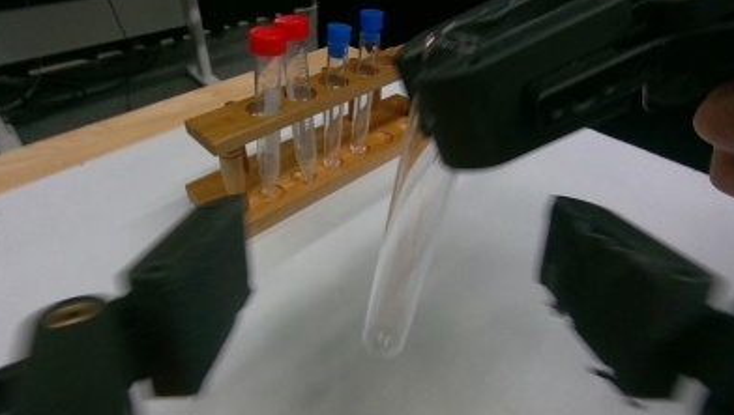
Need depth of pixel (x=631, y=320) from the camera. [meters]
0.068 m
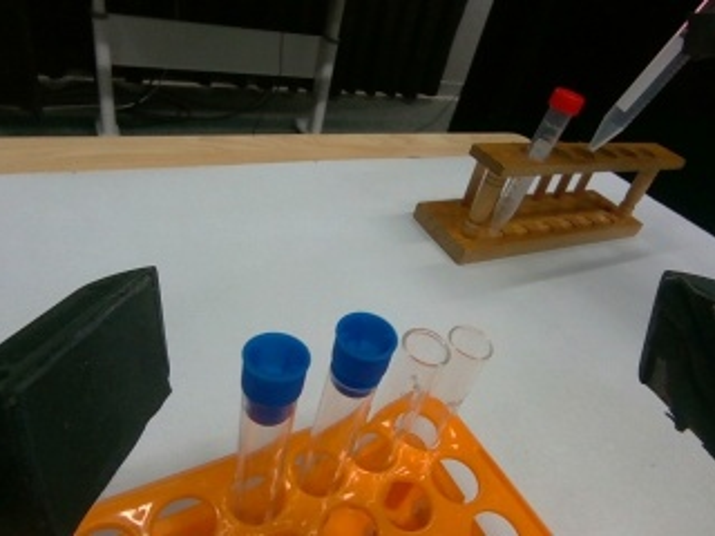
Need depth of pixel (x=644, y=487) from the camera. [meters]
0.251 m
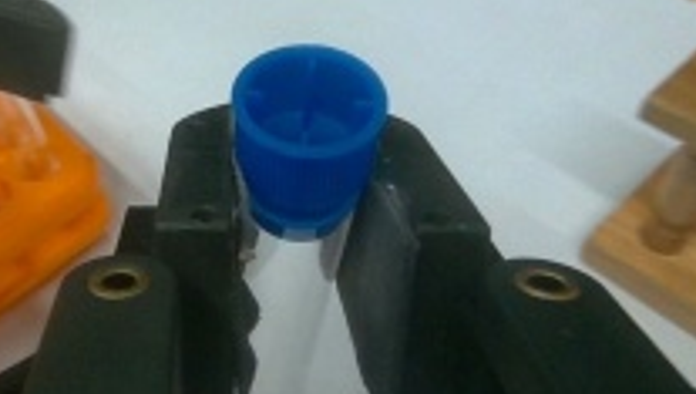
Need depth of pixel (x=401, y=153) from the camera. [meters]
0.091 m
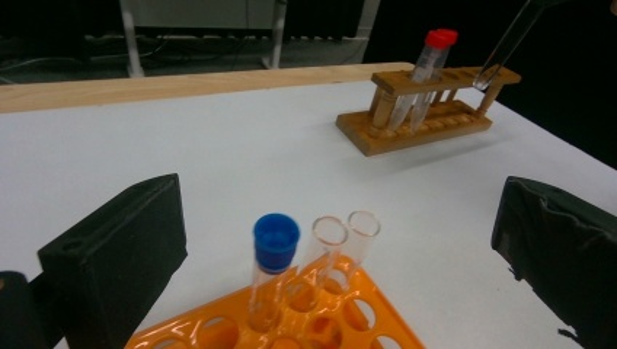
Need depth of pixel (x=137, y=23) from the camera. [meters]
1.463 m
